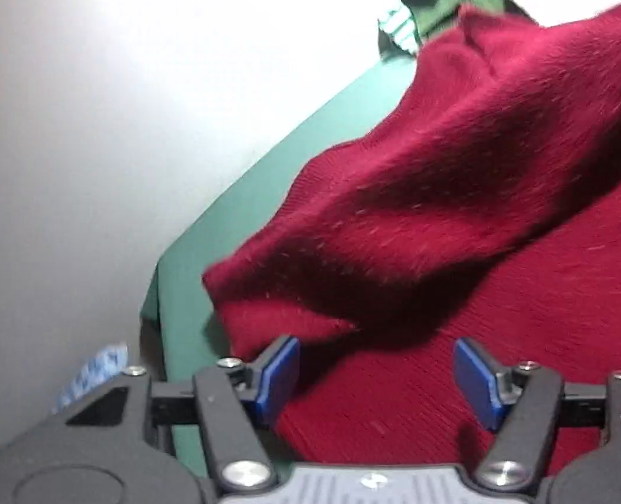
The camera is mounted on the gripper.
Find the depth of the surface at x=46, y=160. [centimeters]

46.3 cm

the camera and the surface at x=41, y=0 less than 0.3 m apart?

no

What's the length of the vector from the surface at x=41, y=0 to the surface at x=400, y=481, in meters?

0.586 m

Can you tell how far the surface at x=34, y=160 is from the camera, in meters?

0.457 m

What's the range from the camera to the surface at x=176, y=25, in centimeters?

47.8 cm

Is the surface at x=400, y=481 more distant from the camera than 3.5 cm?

yes

